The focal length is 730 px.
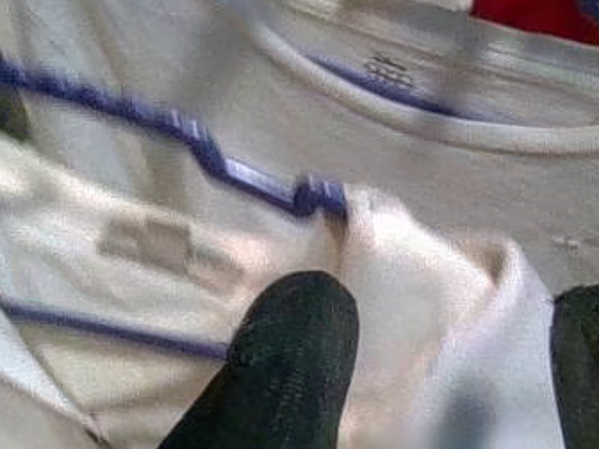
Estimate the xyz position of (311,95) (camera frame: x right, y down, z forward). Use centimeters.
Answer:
(0.5, -5.2, 29.6)

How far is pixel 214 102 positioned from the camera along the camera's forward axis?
12.36 inches

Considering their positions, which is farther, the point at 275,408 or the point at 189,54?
the point at 189,54

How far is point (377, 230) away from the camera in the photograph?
0.16 m

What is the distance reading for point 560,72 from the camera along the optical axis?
0.852ft

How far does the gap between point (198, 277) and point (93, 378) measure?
0.04 meters

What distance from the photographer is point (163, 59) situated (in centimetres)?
31.3

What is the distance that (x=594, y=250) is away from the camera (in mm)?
287

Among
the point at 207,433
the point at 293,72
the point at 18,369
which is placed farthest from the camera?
the point at 293,72

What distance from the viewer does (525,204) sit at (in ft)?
0.94

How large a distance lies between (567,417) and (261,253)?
132 millimetres

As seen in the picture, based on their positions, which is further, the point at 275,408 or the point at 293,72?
the point at 293,72

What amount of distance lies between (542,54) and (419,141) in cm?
5.8

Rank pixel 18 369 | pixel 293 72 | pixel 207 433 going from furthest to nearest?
pixel 293 72, pixel 18 369, pixel 207 433

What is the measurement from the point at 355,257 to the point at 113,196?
9.8 centimetres

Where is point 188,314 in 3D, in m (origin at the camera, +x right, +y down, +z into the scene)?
(-0.032, 0.027, 0.220)

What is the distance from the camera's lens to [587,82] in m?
0.26

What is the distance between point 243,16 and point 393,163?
0.271 feet

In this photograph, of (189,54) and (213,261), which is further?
(189,54)

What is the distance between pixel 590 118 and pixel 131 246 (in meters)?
0.17

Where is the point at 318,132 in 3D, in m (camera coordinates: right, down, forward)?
(0.008, -0.038, 0.302)

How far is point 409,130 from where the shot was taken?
28.7 cm

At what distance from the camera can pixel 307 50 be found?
11.52 inches
